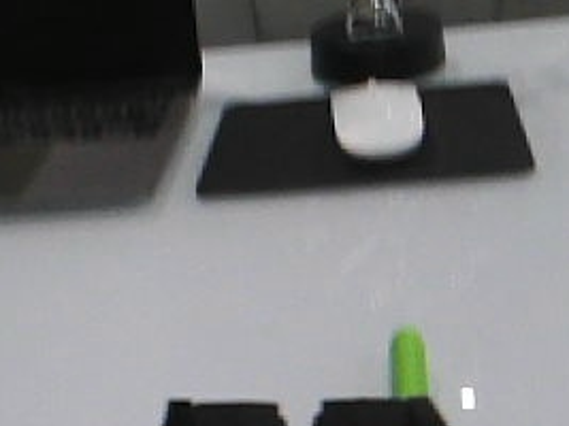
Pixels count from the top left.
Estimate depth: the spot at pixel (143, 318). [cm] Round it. 53 centimetres
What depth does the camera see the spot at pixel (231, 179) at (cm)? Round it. 66 centimetres
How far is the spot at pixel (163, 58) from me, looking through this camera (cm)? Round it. 82 centimetres
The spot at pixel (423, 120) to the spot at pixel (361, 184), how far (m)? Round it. 0.10 metres
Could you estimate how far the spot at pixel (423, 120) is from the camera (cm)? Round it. 71 centimetres
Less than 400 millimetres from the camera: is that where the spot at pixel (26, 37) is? No
